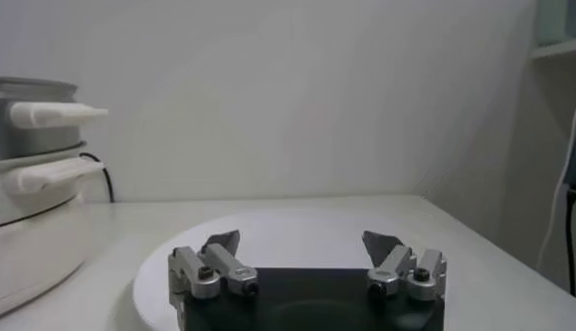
Report the depth value at the surface at (490,315).

Approx. 29.1 centimetres.

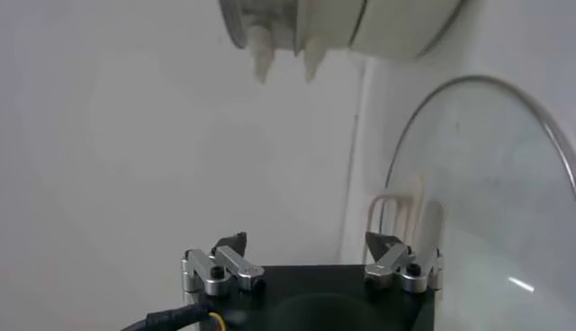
Report the depth value at the surface at (407,131).

Approx. 34.5 centimetres.

